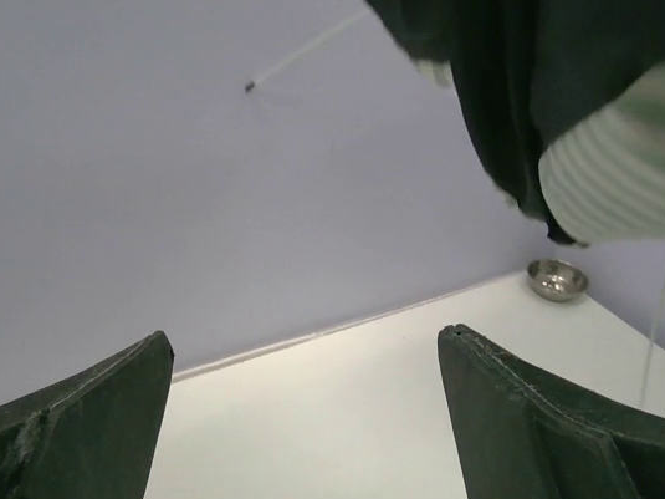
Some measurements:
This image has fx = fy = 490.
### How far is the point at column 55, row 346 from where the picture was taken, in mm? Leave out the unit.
627

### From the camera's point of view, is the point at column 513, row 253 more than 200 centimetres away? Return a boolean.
False

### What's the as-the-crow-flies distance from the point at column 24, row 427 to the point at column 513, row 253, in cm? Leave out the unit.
98.7

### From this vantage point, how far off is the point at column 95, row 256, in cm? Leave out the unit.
59.1

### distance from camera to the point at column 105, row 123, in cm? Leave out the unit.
52.4

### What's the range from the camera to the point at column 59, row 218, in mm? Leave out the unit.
548

